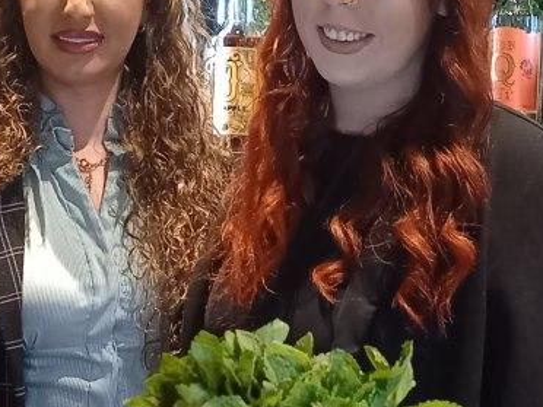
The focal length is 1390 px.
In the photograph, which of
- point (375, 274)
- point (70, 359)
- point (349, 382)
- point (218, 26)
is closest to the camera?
point (349, 382)

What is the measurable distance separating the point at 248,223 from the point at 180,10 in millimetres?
582

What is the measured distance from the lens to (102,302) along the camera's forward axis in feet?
5.81

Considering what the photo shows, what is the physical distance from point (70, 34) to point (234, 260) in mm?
495

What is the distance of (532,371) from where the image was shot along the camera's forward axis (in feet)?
4.32

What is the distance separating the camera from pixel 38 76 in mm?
1910

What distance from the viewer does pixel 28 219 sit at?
181cm

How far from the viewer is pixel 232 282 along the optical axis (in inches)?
56.9

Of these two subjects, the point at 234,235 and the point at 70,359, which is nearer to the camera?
the point at 234,235

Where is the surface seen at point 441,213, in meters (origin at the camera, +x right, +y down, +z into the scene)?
(0.16, 0.01, 1.35)

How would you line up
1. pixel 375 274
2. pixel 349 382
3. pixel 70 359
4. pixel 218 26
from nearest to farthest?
pixel 349 382
pixel 375 274
pixel 70 359
pixel 218 26

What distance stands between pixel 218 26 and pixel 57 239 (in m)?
0.75

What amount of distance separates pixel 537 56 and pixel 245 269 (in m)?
0.88

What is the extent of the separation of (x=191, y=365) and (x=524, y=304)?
665 mm

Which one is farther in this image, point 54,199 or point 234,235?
point 54,199

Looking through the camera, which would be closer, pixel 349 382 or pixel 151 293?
pixel 349 382

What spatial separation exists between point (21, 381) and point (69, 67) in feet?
1.36

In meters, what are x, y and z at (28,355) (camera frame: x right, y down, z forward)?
(-0.31, 0.20, 1.78)

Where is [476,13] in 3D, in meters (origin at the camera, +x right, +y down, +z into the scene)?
(0.20, -0.19, 1.39)

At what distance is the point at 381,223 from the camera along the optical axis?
4.52 ft

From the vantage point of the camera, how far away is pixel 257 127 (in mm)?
1535

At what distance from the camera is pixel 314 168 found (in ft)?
4.88

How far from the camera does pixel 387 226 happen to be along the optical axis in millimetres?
1375
